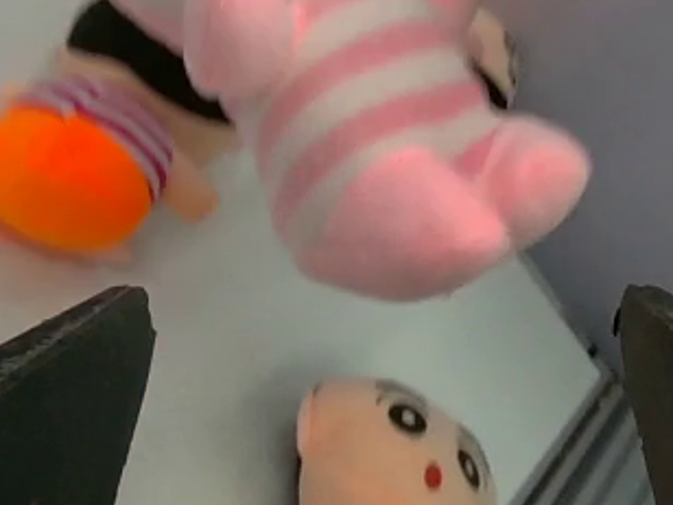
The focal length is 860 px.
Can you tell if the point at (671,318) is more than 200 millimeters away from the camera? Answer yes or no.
no
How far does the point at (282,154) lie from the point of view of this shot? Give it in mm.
222
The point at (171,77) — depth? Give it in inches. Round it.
17
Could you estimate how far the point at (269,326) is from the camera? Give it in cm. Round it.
51
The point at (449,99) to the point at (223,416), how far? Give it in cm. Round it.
28
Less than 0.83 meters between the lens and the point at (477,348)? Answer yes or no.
yes
